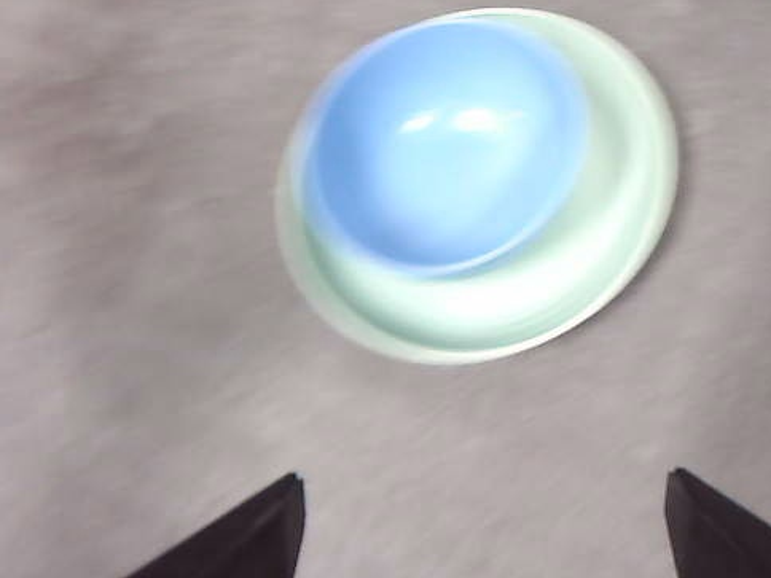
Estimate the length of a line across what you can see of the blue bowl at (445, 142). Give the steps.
Physical span ≈ 13.4 cm
Edges: (391, 264), (495, 23)
Span in pixels = √((495 - 391)² + (264 - 23)²) = 262 px
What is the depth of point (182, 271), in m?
0.411
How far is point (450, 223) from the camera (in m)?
0.392
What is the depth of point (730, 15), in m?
0.404
